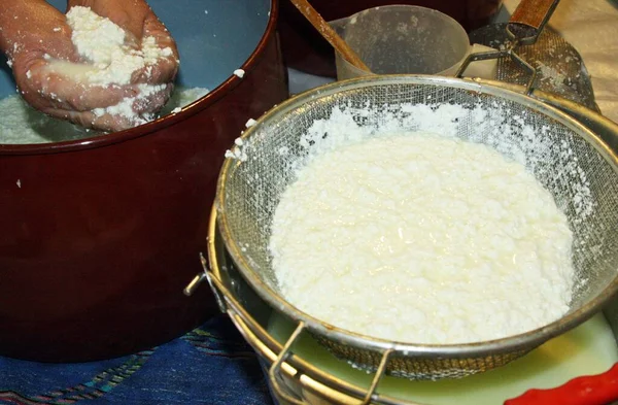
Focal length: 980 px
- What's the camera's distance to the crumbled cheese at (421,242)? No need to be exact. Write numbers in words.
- Six hundred sixty-three millimetres.
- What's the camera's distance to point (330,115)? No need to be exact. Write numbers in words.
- Seven hundred fifty-three millimetres.
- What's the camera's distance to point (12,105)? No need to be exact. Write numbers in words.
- Eight hundred eighty-five millimetres.
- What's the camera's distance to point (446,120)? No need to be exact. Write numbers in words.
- Seven hundred fifty-eight millimetres.
